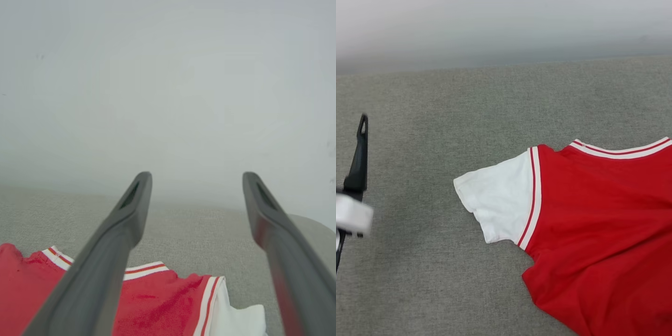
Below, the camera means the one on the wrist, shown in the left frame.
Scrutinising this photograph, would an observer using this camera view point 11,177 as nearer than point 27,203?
No

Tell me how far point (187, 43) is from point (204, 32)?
4.2 centimetres

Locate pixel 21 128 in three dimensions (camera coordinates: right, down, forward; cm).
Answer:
(-36.9, -9.9, 61.3)

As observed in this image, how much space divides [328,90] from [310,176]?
8.47 inches

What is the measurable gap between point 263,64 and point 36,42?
0.51 m

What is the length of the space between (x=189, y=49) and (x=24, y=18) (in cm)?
36.5

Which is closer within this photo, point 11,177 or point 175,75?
point 175,75

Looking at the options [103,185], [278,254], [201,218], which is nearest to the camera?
[278,254]

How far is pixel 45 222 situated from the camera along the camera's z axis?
380 millimetres

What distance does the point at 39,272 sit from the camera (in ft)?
0.92

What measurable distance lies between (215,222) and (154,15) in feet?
1.44

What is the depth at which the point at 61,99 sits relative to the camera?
0.57 m

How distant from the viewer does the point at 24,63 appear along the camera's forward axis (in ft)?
1.80

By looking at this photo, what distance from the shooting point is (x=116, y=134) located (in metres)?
0.58

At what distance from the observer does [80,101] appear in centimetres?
56.5

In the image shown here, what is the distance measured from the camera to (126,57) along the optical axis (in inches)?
20.23

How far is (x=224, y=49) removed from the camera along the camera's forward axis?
18.83 inches

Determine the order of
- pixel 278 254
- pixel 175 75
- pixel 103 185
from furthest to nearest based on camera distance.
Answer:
pixel 103 185
pixel 175 75
pixel 278 254

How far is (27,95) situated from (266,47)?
566 millimetres

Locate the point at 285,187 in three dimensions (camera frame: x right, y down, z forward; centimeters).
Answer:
(31.2, 5.3, 57.8)

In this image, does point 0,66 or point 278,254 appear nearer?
point 278,254

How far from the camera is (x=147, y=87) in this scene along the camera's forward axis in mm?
531

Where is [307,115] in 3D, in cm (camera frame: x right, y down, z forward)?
(32.9, -12.6, 50.3)
